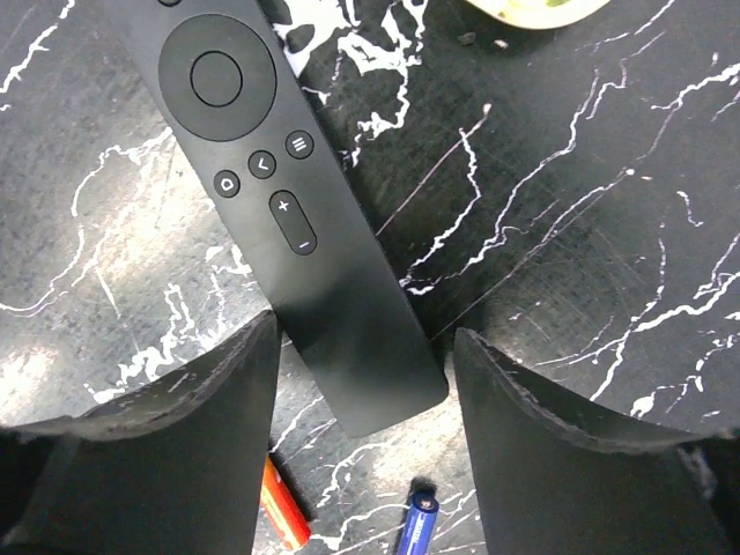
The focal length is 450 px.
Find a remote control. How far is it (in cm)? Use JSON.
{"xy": [212, 64], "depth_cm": 12.1}
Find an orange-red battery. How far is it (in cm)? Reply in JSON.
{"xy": [279, 503], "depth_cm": 16.4}
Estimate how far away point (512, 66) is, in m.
0.13
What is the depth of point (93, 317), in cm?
15.7
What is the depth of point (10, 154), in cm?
14.3
